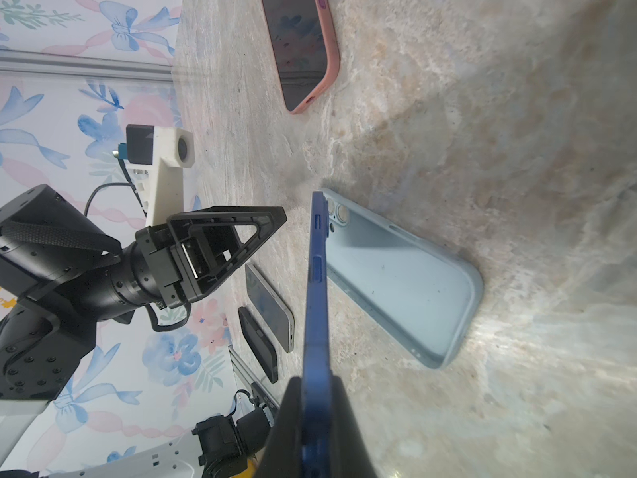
**Question:** Estimate how far from the lens point <200, 343> is. Give it in centimetres.
**Answer:** Around 74.6 centimetres.

**Question:** From the camera, how far is point <545, 74> in centimetres?
**Answer:** Around 10.8 centimetres.

**Question:** Which is more close to camera, point <129, 345> or point <212, 225>?
**Answer:** Point <212, 225>.

**Question:** Point <202, 145> from point <545, 74>, distance in centimetres?
**Answer:** Around 58.2 centimetres.

**Question:** does point <202, 145> exceed 27 centimetres in distance from the camera
Answer yes or no.
**Answer:** Yes.

